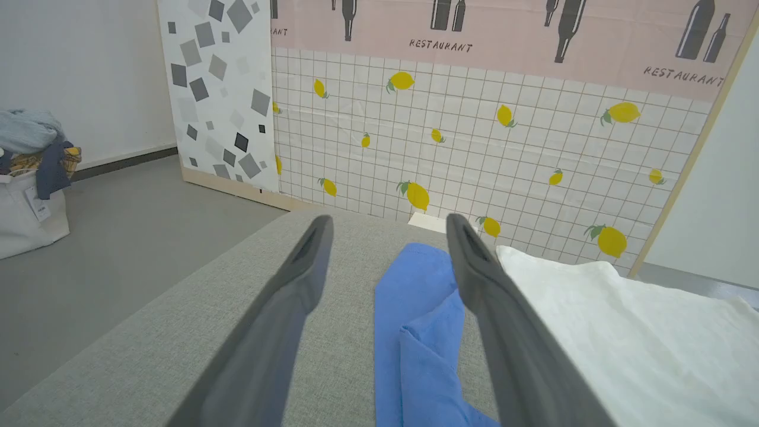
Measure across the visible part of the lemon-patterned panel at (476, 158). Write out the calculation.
Physical size ≈ 126.7 cm
Endpoints: (274, 127), (672, 188)
Apparent size = sqrt((672 - 274)^2 + (188 - 127)^2) = 403 px
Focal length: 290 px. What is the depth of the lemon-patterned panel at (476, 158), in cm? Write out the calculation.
Distance = focal length * physical size / apparent size = 290 * 126.7 / 403 = 91.2 cm
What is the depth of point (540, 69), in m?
0.762
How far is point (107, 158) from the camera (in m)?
1.466
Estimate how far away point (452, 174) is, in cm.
95.1
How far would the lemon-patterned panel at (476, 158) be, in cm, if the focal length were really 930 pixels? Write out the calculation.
Distance = focal length * physical size / apparent size = 930 * 126.7 / 403 = 292.4 cm
